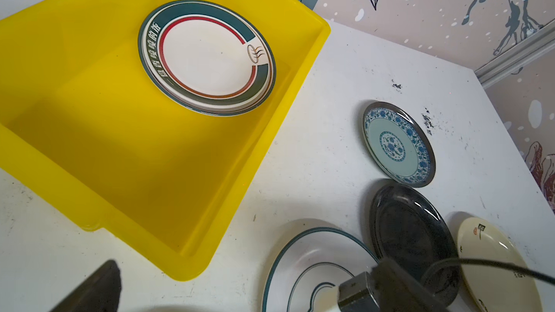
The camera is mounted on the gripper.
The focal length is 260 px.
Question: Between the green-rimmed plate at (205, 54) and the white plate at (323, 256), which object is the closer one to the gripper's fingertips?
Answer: the white plate

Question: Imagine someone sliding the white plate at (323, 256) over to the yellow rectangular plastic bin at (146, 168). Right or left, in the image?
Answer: left

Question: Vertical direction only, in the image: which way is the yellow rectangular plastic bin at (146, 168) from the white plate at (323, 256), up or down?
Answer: up

